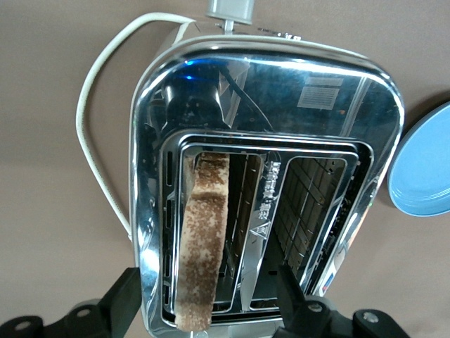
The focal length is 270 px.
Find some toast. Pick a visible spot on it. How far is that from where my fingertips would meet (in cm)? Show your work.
Where the fingertips would meet: at (210, 275), depth: about 16.4 cm
Toast: at (202, 240), depth: about 12.4 cm
Ahead = object depth - fingertip depth = 12.4 - 16.4 = -4.0 cm
Right of the fingertips: about -0.1 cm
Down from the fingertips: about -3.1 cm
Straight-line distance = sqrt(ahead^2 + right^2 + down^2) = sqrt((-4.0)^2 + (-0.1)^2 + (-3.1)^2) = 5.1 cm
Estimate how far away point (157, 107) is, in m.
0.13
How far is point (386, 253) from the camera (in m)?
0.51
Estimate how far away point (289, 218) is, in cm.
21.0
